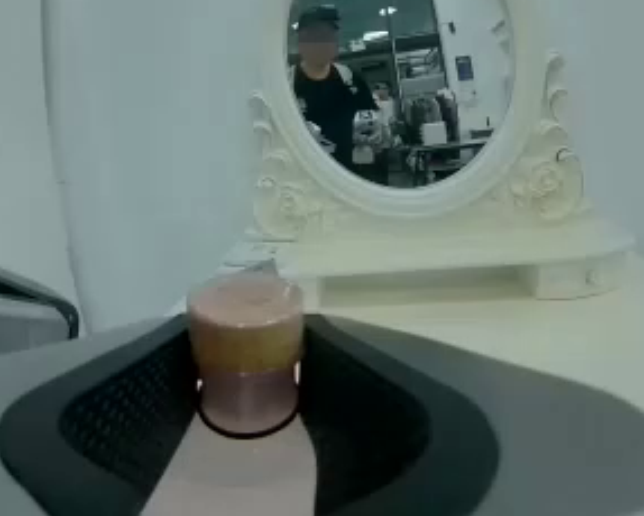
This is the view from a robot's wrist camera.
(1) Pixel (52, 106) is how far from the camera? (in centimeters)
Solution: 73.4 cm
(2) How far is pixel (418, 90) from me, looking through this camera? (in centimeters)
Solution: 60.5 cm
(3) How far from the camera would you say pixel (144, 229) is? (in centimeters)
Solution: 82.3 cm
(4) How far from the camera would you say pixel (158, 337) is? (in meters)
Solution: 0.091 m
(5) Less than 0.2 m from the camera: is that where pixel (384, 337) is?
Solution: yes
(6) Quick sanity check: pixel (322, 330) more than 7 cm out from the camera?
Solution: yes
